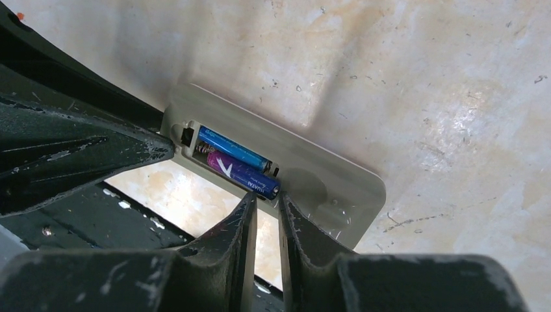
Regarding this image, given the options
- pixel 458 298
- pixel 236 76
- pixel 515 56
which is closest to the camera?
pixel 458 298

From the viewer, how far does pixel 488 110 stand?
12.7 cm

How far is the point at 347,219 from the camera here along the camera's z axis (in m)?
0.145

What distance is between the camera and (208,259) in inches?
2.65

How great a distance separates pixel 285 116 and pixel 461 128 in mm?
87

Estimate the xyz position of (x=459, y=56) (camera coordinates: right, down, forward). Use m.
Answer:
(0.082, -0.045, 0.124)

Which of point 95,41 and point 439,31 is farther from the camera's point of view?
point 95,41

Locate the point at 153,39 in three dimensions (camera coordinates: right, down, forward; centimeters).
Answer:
(-7.4, -7.2, 16.9)

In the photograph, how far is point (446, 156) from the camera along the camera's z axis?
139mm

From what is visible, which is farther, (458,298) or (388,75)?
(388,75)

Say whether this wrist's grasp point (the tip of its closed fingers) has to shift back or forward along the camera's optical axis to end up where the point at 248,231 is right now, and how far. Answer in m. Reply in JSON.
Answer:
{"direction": "back", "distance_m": 0.055}

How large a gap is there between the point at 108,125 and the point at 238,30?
8.1 cm

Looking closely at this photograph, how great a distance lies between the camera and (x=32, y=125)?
11.3 centimetres

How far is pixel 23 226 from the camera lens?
0.268 metres

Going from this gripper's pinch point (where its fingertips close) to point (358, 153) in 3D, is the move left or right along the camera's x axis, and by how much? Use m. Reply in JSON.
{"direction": "right", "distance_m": 0.049}

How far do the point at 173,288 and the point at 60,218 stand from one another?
285 mm

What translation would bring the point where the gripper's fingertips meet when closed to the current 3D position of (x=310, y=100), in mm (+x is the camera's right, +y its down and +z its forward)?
(23, -51, 2)

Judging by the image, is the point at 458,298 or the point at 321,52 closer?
the point at 458,298

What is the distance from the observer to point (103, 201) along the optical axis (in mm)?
229

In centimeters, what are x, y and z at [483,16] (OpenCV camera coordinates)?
(8.7, -5.9, 11.7)

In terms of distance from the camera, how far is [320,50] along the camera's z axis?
0.141m

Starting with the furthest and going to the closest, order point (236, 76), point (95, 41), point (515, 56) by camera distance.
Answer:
point (95, 41)
point (236, 76)
point (515, 56)

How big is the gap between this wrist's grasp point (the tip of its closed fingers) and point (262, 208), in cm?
1.5

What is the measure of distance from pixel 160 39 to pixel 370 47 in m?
0.120

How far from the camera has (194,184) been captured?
195 millimetres

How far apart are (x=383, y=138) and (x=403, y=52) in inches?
1.67

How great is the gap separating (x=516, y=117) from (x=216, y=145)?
0.144m
